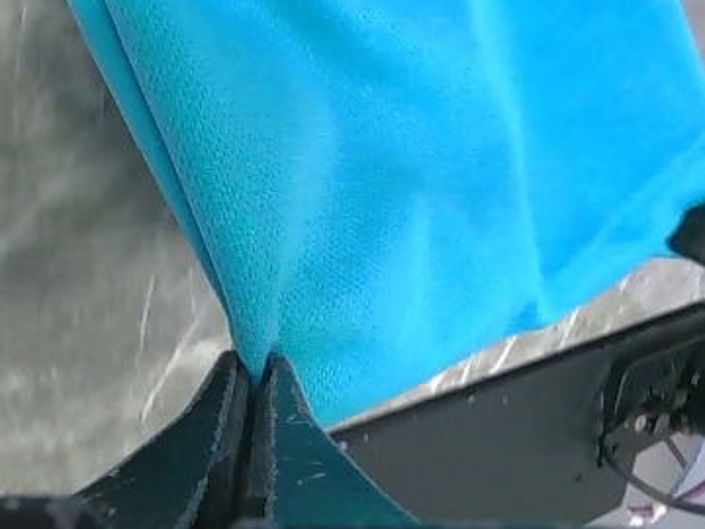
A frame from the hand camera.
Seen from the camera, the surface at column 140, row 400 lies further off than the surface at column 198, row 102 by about 79 mm.
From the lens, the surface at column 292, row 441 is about 97 mm away.
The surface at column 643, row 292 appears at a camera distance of 444 mm.
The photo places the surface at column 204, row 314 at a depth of 249 mm.
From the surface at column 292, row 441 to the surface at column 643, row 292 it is 386 mm.
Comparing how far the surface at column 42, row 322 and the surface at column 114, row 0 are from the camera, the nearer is the surface at column 114, row 0.
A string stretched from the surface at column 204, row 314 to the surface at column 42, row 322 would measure 54 mm.
